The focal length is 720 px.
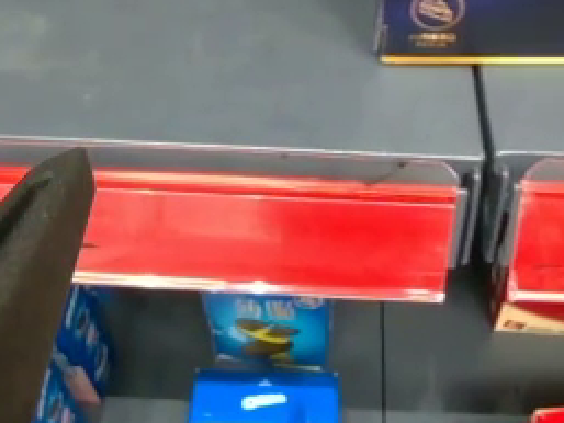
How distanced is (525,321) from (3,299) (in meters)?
0.571

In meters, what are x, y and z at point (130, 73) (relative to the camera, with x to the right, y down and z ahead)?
(-0.051, -0.047, 0.247)

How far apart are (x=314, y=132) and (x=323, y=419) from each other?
0.272m

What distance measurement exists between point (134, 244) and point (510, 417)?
435 millimetres

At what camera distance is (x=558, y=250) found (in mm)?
218

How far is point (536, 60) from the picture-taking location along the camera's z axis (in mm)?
239

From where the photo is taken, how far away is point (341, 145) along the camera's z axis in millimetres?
222

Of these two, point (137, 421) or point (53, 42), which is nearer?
point (53, 42)

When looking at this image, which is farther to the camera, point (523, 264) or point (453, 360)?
point (453, 360)

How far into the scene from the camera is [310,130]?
227mm

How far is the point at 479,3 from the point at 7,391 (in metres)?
0.188

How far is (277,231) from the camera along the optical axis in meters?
0.225

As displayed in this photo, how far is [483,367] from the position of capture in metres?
0.595

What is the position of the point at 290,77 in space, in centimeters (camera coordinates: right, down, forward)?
(0.3, -4.5, 24.2)

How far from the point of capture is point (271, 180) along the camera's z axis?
0.220m

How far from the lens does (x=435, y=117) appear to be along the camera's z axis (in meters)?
0.229

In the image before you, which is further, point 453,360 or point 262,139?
point 453,360

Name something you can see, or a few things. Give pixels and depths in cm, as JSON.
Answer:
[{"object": "shelf", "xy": [64, 23], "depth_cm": 26.5}]
